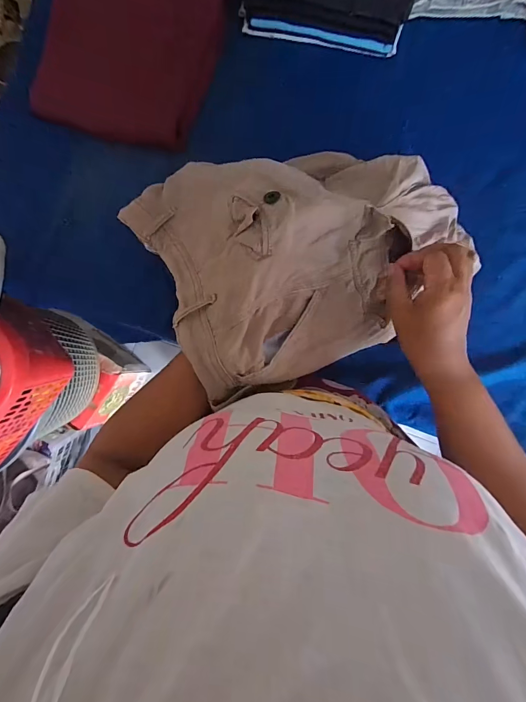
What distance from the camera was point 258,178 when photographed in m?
0.369

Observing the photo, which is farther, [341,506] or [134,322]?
[134,322]

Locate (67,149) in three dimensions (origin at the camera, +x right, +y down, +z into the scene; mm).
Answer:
(-312, -320, 492)

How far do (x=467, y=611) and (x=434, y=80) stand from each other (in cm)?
62.9

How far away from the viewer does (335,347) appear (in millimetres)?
376

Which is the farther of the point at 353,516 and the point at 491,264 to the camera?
the point at 491,264

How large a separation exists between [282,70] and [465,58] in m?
0.262

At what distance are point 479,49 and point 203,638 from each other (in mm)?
713

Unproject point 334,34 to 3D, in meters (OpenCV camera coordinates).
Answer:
(0.104, -0.472, 0.483)

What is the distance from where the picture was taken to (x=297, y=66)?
1.708 feet

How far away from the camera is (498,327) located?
0.483m

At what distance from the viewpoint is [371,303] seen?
0.395 m

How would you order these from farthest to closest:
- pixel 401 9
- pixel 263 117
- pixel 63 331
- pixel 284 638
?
pixel 63 331
pixel 263 117
pixel 401 9
pixel 284 638

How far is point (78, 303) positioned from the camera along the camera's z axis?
0.567m

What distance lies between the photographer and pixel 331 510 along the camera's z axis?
7.23 inches

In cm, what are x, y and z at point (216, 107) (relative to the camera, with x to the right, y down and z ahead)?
(-8.0, -40.4, 52.8)

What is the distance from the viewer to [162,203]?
0.415 meters

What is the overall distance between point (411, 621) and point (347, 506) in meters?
0.050

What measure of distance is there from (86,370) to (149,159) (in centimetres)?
65.7

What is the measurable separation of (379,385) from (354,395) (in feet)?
0.273

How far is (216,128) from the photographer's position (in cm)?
54.1

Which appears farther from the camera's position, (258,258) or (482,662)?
(258,258)

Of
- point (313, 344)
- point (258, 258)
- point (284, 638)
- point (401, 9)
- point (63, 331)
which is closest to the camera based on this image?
point (284, 638)
